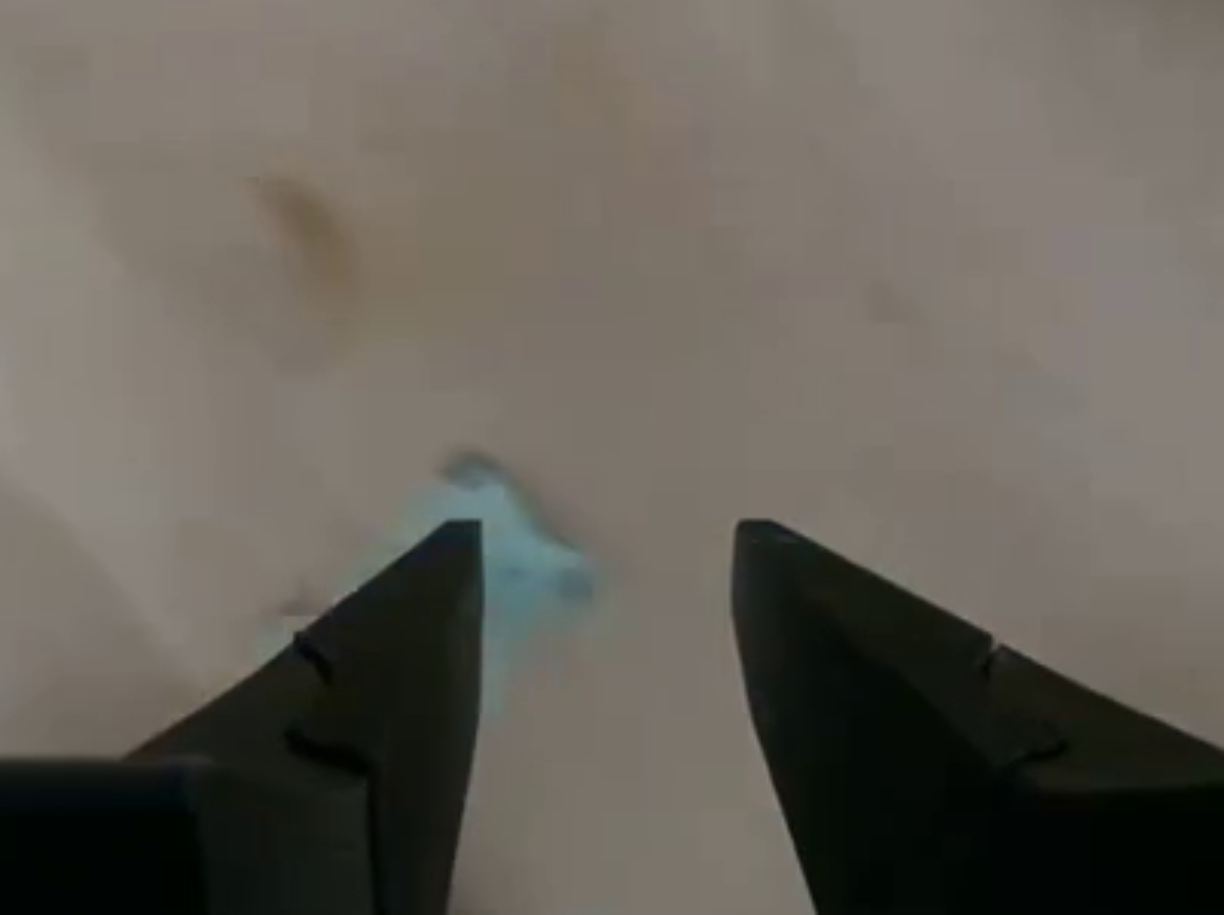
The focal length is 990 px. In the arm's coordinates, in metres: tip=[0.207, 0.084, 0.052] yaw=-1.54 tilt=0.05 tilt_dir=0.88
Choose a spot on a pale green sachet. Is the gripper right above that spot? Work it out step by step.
Pale green sachet: at (511, 544)
Spot straight below the gripper: (589, 386)
Gap right in the image ≈ -0.013 m
Gap up in the image ≈ -0.030 m
Image right, in the arm's axes = (cos(yaw), sin(yaw)) = (cos(-1.54), sin(-1.54)) = (0.031, -1.000)
Image up, in the arm's axes = (-sin(yaw), cos(yaw)) = (1.000, 0.031)
Move = gap right × image right + gap up × image up = -0.013 × (0.031, -1.000) + (-0.030) × (1.000, 0.031) = (-0.030, 0.012) m
New position = tip + move = (0.207, 0.084) + (-0.030, 0.012) = (0.177, 0.096) m
Distance to move = √((-0.030)² + 0.012²) = 0.032 m
Lined up (within 0.02 m)? 0.032 ≥ 0.02, so no
